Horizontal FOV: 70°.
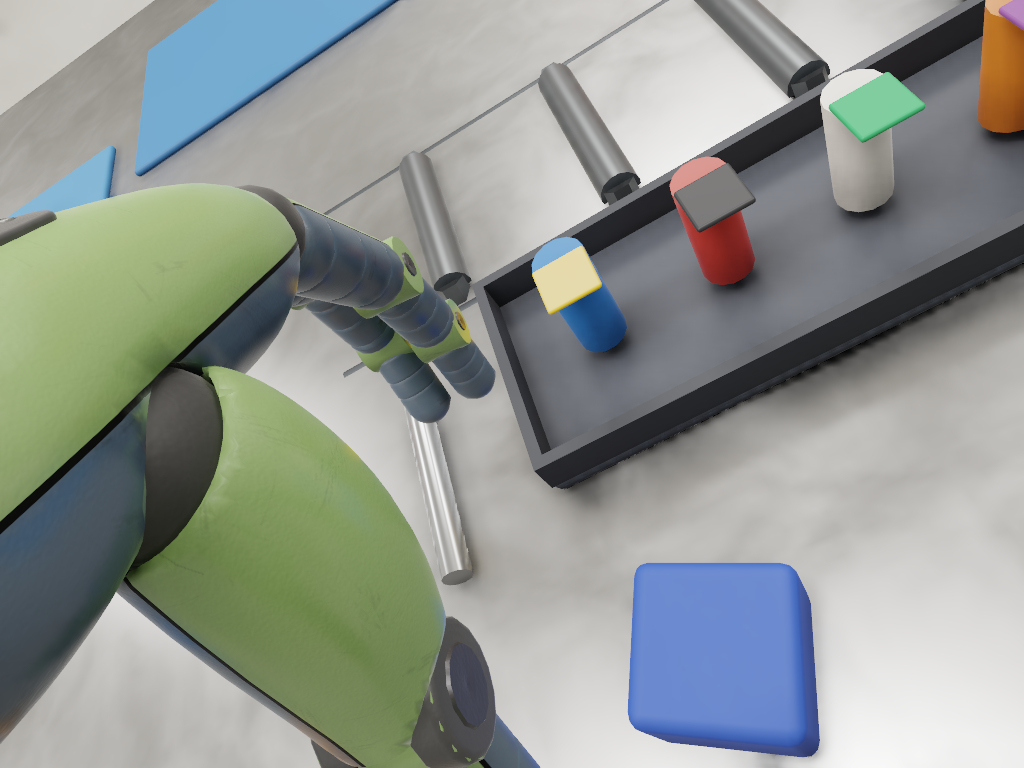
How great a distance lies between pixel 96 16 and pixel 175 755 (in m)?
3.113

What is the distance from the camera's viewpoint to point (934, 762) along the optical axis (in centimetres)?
24.6

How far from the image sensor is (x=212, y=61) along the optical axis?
819 mm

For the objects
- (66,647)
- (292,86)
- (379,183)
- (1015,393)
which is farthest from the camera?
(292,86)

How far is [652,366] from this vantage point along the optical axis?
0.360 metres

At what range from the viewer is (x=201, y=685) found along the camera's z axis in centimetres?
40.1

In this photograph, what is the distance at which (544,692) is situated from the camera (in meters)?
0.315

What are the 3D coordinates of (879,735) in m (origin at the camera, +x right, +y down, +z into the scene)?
(0.129, 0.124, 0.256)

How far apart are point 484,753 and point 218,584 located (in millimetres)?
51

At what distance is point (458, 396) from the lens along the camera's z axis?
42.1 cm

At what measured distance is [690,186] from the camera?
309 millimetres

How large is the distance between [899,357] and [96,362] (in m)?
0.326

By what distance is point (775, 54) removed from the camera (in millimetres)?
423

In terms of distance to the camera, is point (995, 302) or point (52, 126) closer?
point (995, 302)

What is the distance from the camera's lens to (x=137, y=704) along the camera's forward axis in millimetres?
415

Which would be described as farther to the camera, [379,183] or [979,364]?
[379,183]

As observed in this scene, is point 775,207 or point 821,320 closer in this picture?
point 821,320

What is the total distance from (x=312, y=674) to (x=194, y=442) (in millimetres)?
32

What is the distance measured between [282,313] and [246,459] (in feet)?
0.117

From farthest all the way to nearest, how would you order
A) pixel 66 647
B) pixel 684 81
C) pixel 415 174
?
pixel 415 174 → pixel 684 81 → pixel 66 647

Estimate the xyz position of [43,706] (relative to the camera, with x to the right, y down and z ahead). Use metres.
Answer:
(-0.288, 0.199, 0.447)

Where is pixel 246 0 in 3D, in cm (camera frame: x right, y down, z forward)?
(-31.6, -45.7, 86.6)

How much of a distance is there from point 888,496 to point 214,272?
28.2 centimetres
